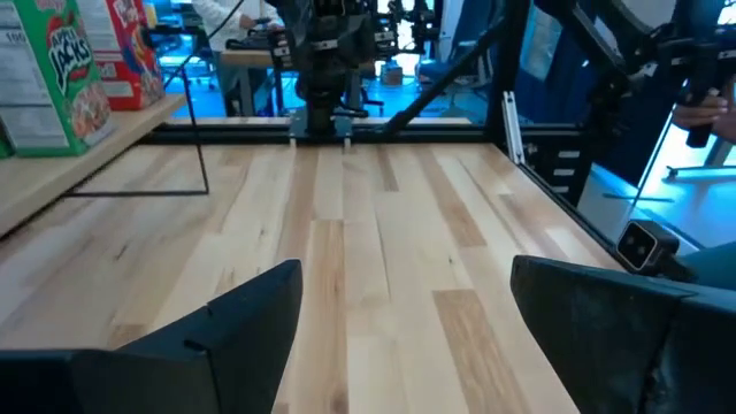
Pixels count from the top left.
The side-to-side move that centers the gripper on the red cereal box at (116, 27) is 26.3 cm left.
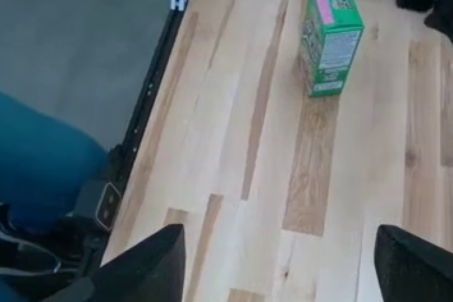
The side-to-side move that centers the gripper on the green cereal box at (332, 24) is 8.1 cm right.
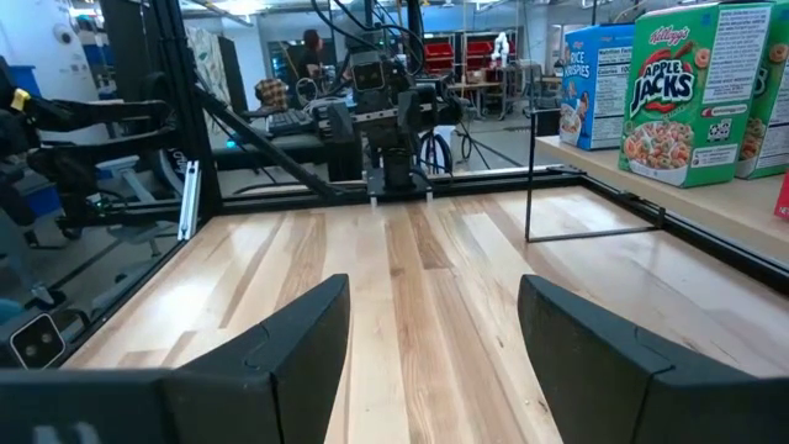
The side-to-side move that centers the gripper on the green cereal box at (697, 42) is 18.6 cm right.
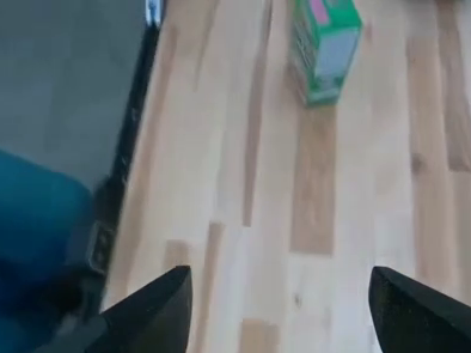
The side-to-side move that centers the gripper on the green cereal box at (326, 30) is 6.3 cm right.
